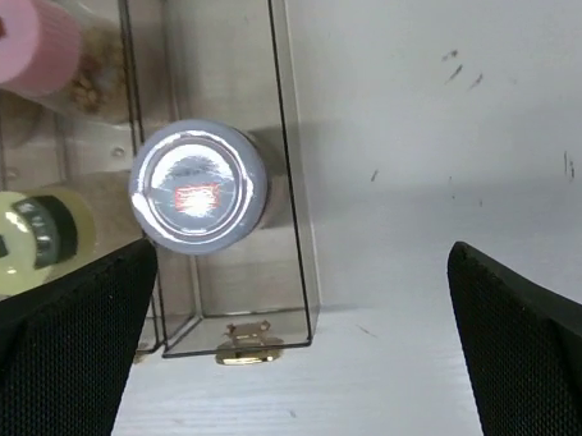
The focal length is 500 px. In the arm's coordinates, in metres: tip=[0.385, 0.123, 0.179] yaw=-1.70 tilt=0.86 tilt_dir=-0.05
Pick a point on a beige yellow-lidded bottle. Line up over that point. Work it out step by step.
Beige yellow-lidded bottle: pixel (22, 239)
Spot straight below the gripper: (337, 216)
Gap right in the image ≈ -0.130 m
Gap up in the image ≈ -0.004 m
Image right, in the arm's axes = (cos(yaw), sin(yaw)) = (cos(-1.70), sin(-1.70)) = (-0.129, -0.992)
Image up, in the arm's axes = (-sin(yaw), cos(yaw)) = (0.992, -0.129)
Move = gap right × image right + gap up × image up = -0.130 × (-0.129, -0.992) + (-0.004) × (0.992, -0.129) = (0.013, 0.129) m
New position = tip + move = (0.385, 0.123) + (0.013, 0.129) = (0.398, 0.252) m
Distance to move = √(0.013² + 0.129²) = 0.130 m
Lined up already (within 0.02 m)? 0.130 ≥ 0.02, so no
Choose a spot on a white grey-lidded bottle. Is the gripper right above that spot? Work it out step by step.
White grey-lidded bottle: pixel (201, 186)
Spot straight below the gripper: (337, 216)
Gap right in the image ≈ -0.054 m
Gap up in the image ≈ 0.019 m
Image right, in the arm's axes = (cos(yaw), sin(yaw)) = (cos(-1.70), sin(-1.70)) = (-0.129, -0.992)
Image up, in the arm's axes = (-sin(yaw), cos(yaw)) = (0.992, -0.129)
Move = gap right × image right + gap up × image up = -0.054 × (-0.129, -0.992) + 0.019 × (0.992, -0.129) = (0.026, 0.051) m
New position = tip + move = (0.385, 0.123) + (0.026, 0.051) = (0.411, 0.174) m
Distance to move = √(0.026² + 0.051²) = 0.057 m
Lined up (within 0.02 m)? 0.057 ≥ 0.02, so no
